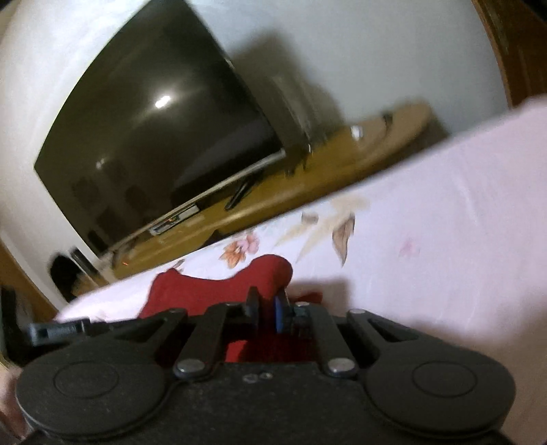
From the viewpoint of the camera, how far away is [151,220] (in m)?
1.002

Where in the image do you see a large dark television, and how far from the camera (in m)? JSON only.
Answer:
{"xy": [154, 137], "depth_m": 0.793}

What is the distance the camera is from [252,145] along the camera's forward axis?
0.790 metres

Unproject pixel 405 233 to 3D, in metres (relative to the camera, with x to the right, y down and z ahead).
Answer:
(0.142, 0.001, 0.234)

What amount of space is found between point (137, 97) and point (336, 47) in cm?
77.7

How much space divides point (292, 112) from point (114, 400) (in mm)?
916

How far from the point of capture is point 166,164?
0.850m

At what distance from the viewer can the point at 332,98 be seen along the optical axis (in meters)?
0.921

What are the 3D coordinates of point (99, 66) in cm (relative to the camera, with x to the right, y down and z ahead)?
(-61.7, -60.6, 62.5)

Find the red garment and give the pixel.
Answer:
(212, 291)

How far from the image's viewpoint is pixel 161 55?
0.621 m

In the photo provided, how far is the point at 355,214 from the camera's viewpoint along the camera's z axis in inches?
12.06

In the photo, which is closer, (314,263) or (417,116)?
(314,263)

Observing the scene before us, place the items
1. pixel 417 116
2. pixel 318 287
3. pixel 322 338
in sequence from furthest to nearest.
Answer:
pixel 417 116 → pixel 318 287 → pixel 322 338

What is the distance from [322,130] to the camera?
0.884 metres

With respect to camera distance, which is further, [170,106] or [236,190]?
[236,190]

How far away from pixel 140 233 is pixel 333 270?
1.037 metres

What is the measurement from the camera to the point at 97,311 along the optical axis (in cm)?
51.9

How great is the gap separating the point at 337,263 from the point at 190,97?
723mm
